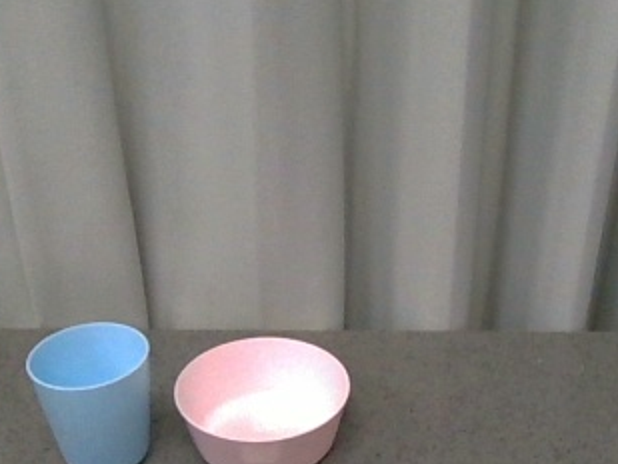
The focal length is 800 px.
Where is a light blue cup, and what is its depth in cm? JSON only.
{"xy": [93, 407], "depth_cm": 50.1}
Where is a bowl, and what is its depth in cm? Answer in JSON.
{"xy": [263, 401], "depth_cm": 60.5}
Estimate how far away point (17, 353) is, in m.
0.674
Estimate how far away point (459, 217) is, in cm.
65.6
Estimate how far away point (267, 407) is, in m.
0.600
